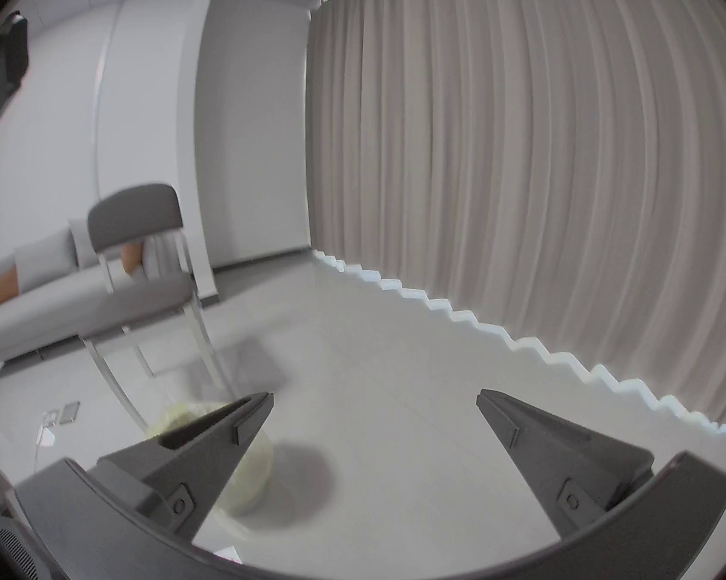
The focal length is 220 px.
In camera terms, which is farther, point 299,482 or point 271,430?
point 271,430

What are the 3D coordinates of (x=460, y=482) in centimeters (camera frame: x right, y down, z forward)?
(26.2, 53.0, 46.7)

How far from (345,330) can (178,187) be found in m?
1.335

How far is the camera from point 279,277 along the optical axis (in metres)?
1.897

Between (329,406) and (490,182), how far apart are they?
1219 mm

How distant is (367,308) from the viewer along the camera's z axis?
1.383 metres

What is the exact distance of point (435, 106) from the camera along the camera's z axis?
0.976 metres

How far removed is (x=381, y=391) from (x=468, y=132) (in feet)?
4.042

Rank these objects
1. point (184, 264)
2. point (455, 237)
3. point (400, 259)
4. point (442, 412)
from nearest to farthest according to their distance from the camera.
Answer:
point (442, 412) < point (184, 264) < point (455, 237) < point (400, 259)

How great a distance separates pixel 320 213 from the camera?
218.1 cm

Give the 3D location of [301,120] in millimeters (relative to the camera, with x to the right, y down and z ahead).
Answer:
(-672, -1785, 1966)

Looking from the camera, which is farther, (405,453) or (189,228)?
(189,228)

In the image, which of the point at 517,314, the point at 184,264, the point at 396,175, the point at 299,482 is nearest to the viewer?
the point at 299,482

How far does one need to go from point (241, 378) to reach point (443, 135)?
151.9 centimetres

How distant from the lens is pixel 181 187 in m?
1.070

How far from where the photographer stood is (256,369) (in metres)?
0.894

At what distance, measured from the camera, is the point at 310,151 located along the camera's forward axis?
80.47 inches

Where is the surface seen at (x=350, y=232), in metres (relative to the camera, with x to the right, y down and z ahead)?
(-0.106, -0.493, 1.874)

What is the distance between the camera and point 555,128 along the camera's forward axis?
1.929ft

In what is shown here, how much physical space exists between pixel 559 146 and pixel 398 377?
1160 mm

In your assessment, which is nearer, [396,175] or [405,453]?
[405,453]

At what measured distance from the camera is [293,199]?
2.227 metres

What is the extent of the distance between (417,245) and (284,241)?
1537mm
